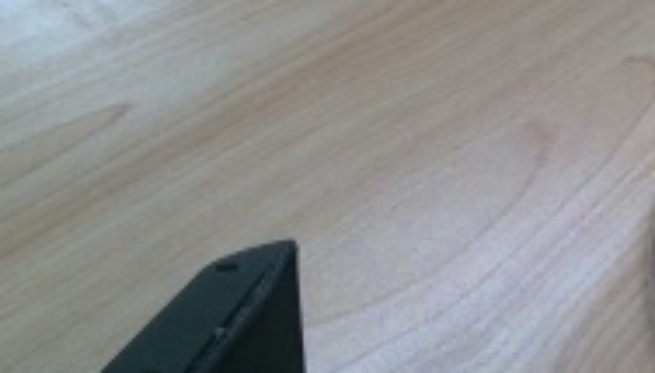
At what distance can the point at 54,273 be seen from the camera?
0.517ft

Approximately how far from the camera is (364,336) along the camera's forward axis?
0.149m

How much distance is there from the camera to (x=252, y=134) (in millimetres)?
178

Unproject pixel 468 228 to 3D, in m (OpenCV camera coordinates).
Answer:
(0.031, 0.009, 0.164)

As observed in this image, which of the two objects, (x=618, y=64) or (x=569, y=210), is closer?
(x=569, y=210)

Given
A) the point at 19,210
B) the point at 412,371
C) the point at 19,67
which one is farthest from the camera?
the point at 19,67

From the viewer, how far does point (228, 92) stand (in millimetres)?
184

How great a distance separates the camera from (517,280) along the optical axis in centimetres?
15.6

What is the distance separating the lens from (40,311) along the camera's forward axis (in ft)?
0.501

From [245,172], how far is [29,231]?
4.3cm

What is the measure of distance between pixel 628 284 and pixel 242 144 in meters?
0.091

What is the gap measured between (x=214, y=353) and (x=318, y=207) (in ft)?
0.302

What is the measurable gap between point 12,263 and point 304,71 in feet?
0.245

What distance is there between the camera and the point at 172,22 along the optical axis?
0.196 m

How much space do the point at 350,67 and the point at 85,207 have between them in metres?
0.067

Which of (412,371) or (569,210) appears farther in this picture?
(569,210)

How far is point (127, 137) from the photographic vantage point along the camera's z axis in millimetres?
176

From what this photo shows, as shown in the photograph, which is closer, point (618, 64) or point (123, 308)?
point (123, 308)

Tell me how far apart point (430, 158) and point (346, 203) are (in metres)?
0.023

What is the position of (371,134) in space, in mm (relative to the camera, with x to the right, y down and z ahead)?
(11, -12, 178)

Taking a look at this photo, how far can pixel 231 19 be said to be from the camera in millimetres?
198

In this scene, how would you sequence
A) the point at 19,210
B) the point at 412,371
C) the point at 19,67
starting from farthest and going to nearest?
the point at 19,67, the point at 19,210, the point at 412,371

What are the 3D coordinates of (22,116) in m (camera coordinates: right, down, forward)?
(-0.063, -0.014, 0.179)
